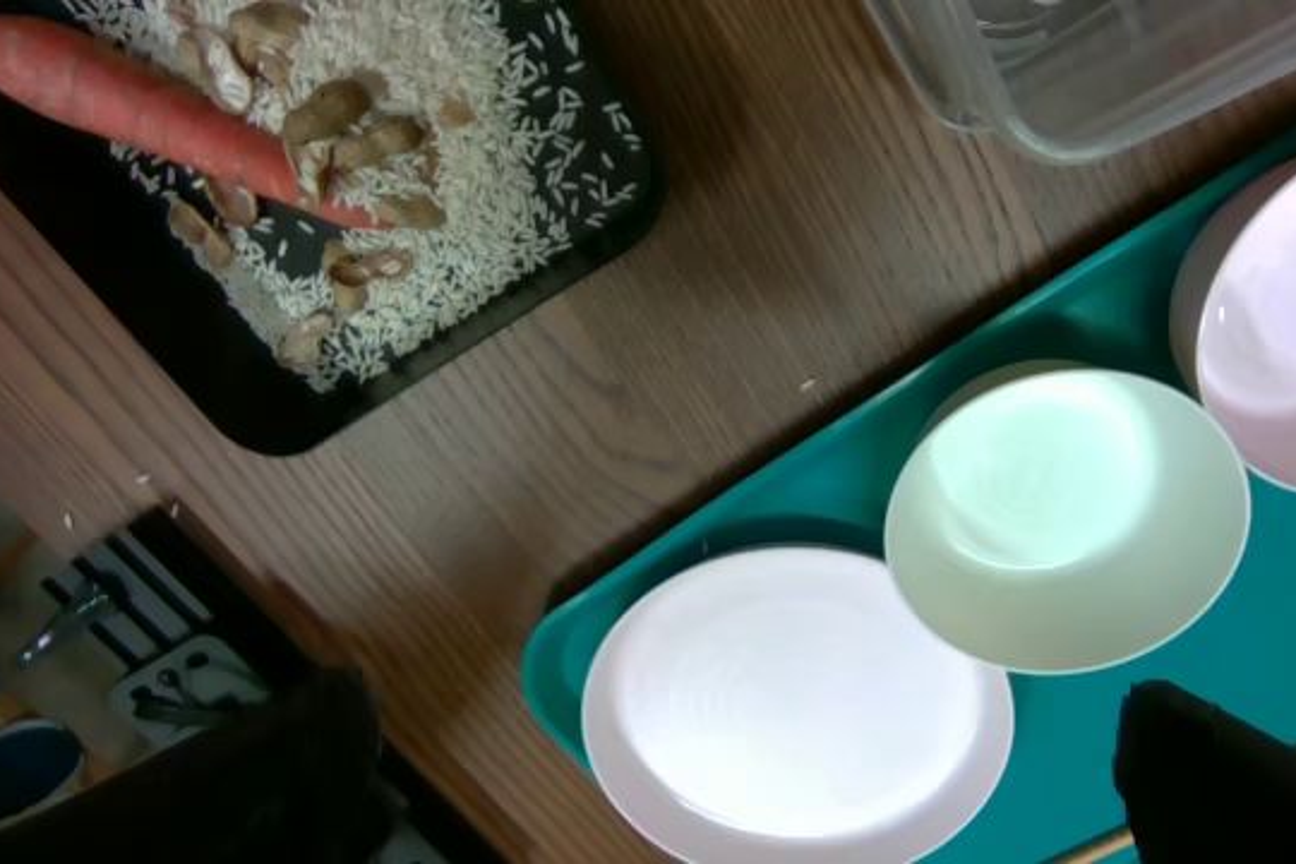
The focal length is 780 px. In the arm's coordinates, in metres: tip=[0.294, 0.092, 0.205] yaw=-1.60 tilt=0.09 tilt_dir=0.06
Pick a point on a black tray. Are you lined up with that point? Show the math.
Black tray: at (51, 166)
Where the gripper would land: (753, 319)
Offset right in the image ≈ -0.248 m
Offset up in the image ≈ 0.053 m
Image right, in the arm's axes = (cos(yaw), sin(yaw)) = (cos(-1.60), sin(-1.60)) = (-0.029, -1.000)
Image up, in the arm's axes = (-sin(yaw), cos(yaw)) = (1.000, -0.029)
Move = offset right * image right + offset up * image up = -0.248 * (-0.029, -1.000) + 0.053 * (1.000, -0.029) = (0.060, 0.246) m
Goal = tip + move = (0.294, 0.092) + (0.060, 0.246) = (0.354, 0.338) m
Length of the move = sqrt(0.060^2 + 0.246^2) = 0.253 m
Lined up (within 0.02 m)? 0.253 >= 0.02, so no
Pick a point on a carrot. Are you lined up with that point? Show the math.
Carrot: at (99, 92)
Where the gripper would land: (753, 319)
Offset right in the image ≈ -0.212 m
Offset up in the image ≈ 0.077 m
Image right, in the arm's axes = (cos(yaw), sin(yaw)) = (cos(-1.60), sin(-1.60)) = (-0.029, -1.000)
Image up, in the arm's axes = (-sin(yaw), cos(yaw)) = (1.000, -0.029)
Move = offset right * image right + offset up * image up = -0.212 * (-0.029, -1.000) + 0.077 * (1.000, -0.029) = (0.083, 0.210) m
Goal = tip + move = (0.294, 0.092) + (0.083, 0.210) = (0.377, 0.302) m
Length of the move = sqrt(0.083^2 + 0.210^2) = 0.226 m
Lined up (within 0.02 m)? 0.226 >= 0.02, so no
